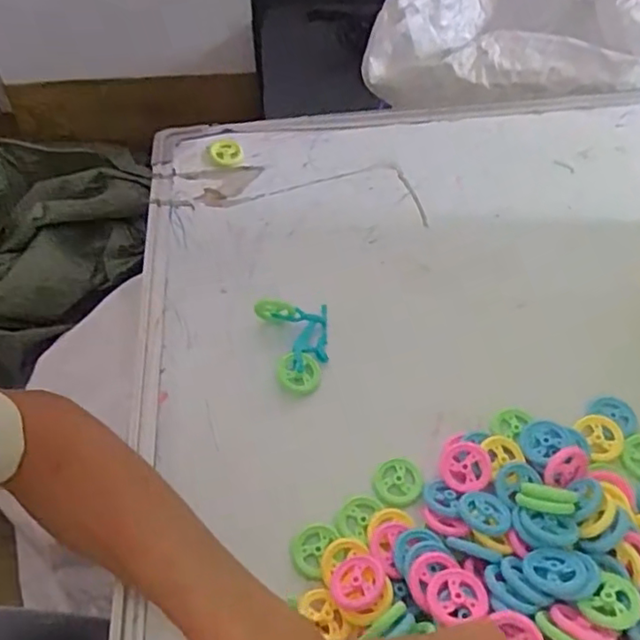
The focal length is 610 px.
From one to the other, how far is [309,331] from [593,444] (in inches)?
7.81

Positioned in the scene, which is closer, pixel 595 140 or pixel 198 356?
pixel 198 356

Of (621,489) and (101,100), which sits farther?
(101,100)

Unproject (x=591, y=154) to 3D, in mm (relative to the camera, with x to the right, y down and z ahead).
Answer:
(253, -154, 565)

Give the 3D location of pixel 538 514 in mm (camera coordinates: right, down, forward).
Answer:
(119, 106, 330)

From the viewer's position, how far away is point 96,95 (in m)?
1.22

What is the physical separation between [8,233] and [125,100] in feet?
1.27

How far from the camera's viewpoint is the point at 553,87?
0.62 metres

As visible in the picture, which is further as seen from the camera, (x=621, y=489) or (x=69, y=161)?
(x=69, y=161)

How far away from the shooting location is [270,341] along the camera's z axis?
1.443 ft

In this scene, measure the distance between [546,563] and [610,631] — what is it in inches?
1.53

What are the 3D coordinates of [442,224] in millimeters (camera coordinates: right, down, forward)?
(103, -80, 509)

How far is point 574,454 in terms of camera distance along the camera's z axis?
35.7 cm

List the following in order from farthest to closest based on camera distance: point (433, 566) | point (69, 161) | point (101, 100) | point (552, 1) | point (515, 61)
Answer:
point (101, 100)
point (69, 161)
point (552, 1)
point (515, 61)
point (433, 566)

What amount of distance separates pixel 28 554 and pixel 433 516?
639mm

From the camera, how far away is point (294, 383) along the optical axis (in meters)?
0.41

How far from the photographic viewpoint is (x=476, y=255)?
50.2 centimetres

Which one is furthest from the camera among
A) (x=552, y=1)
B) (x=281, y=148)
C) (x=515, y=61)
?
(x=552, y=1)

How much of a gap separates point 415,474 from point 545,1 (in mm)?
750

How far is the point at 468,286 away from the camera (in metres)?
0.49

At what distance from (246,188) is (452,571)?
36.0cm

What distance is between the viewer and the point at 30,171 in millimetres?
1073

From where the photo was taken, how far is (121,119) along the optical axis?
1263 mm
